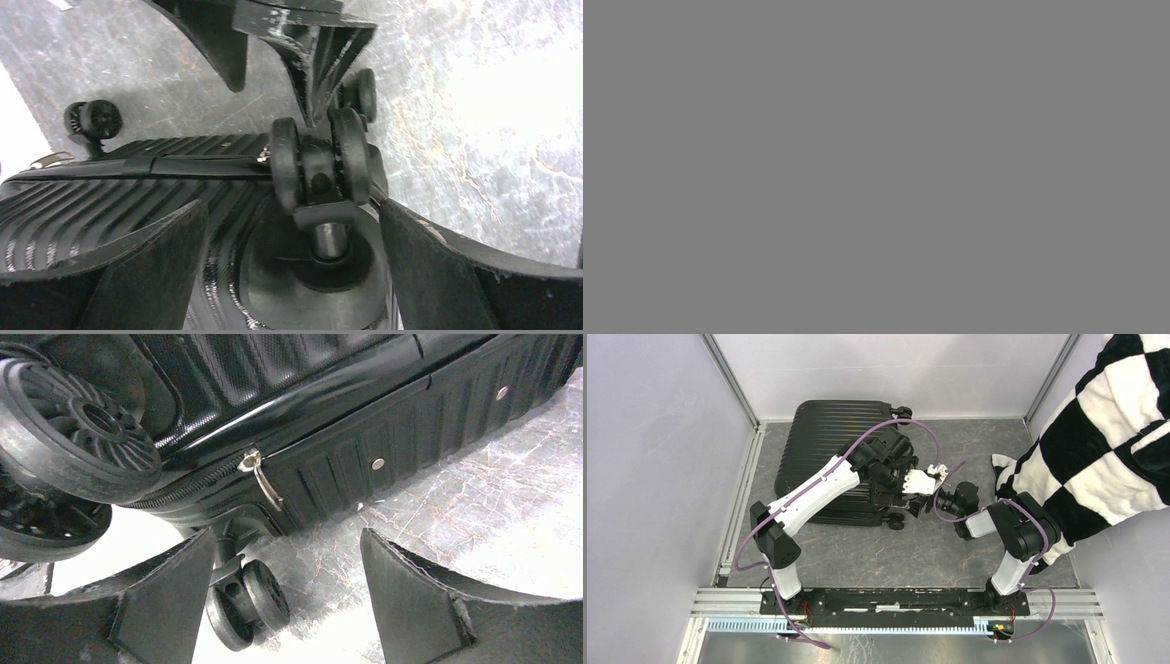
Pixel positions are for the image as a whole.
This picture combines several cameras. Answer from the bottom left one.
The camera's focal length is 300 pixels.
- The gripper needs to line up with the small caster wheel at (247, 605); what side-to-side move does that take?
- Left by 27 mm
